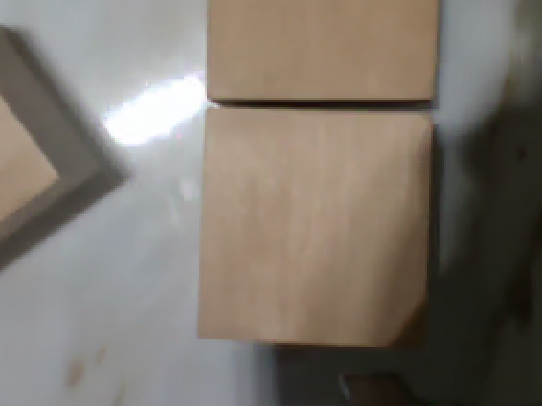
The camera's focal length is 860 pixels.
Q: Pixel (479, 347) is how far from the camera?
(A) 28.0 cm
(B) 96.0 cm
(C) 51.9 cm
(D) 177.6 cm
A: (A) 28.0 cm
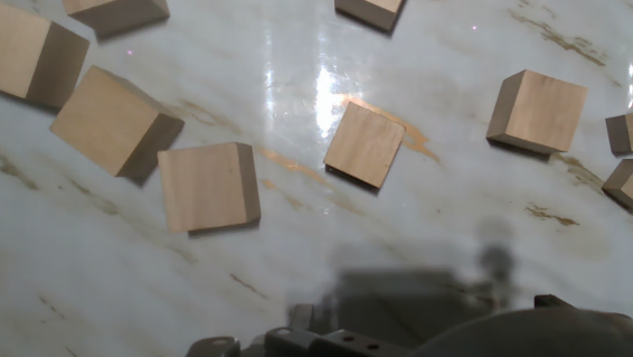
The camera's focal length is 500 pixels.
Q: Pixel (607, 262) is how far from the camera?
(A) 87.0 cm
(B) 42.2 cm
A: (B) 42.2 cm
